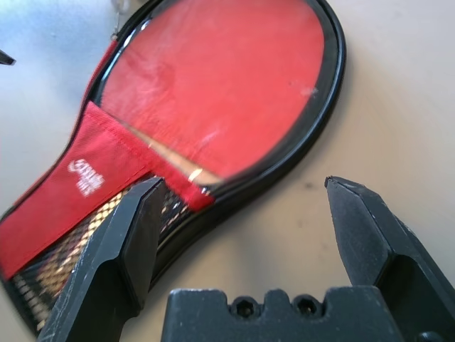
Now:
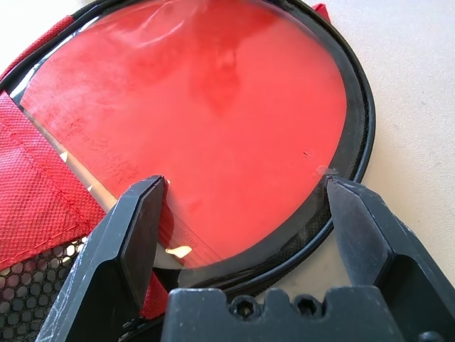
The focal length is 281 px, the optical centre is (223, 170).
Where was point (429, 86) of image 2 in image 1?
[386, 31]
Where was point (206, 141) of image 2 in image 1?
[222, 117]
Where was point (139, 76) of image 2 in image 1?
[173, 88]
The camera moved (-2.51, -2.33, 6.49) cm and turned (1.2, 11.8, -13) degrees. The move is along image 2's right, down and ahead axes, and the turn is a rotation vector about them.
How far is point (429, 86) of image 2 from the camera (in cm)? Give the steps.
Same point in image 1: (386, 31)
Lens distortion: small
Without the rotation = (386, 31) rotated by (-1.2, -11.8, 13) degrees = (338, 81)
Disparity in x = 338 - 429 = -91 px
Pixels from centre = 338 - 223 = 115 px
Depth = (focal length · move right - pixels from centre · move ahead) / disparity = (281 · (-2.51) - 115 · 6.49) / (-91) = (-705.31 - 746.35) / (-91) = -1451.66 / (-91) = 16.0 cm
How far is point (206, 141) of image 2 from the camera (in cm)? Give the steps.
Same point in image 1: (222, 117)
Lens distortion: small
Without the rotation = (222, 117) rotated by (-1.2, -11.8, 13) degrees = (175, 117)
Disparity in x = 175 - 206 = -31 px
Pixels from centre = 175 - 223 = -48 px
Depth = (focal length · move right - pixels from centre · move ahead) / disparity = (281 · (-2.51) - (-48) · 6.49) / (-31) = (-705.31 - (-311.52)) / (-31) = -393.79 / (-31) = 12.7 cm
